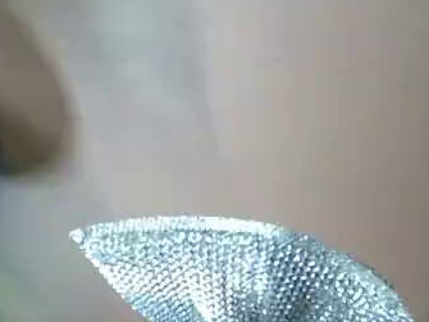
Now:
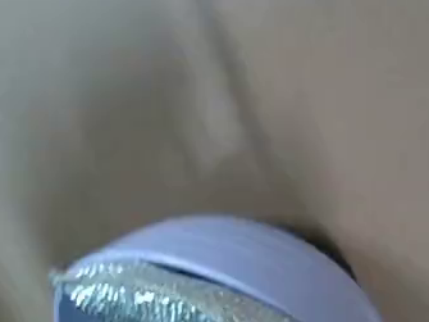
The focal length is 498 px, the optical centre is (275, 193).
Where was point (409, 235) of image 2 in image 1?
[9, 92]
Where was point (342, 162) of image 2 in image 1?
out of view
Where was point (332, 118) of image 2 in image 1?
out of view
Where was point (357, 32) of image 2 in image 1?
out of view
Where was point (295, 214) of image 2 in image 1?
out of view
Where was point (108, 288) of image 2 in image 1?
out of view
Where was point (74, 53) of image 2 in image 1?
out of view
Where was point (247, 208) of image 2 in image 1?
out of view
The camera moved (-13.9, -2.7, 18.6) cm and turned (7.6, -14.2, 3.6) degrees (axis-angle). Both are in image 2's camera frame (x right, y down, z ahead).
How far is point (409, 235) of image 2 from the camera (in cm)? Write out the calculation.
In image 1: (9, 92)
Lens distortion: small
With the camera's turn undone = (9, 92) rotated by (-7.6, 14.2, -3.6) degrees = (151, 177)
Shift in x = 151 - 409 = -258 px
Pixels from centre = 151 - 275 = -124 px
Depth = (focal length * move right - pixels from centre * move ahead) / shift = (498 * (-13.9) - (-124) * 18.6) / (-258) = (-6922.2 - (-2306.4)) / (-258) = -4615.8 / (-258) = 17.9 cm
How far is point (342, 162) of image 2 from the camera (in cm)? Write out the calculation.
In image 1: out of view, so can't triangulate
Depth by eye ≈ 17.2 cm
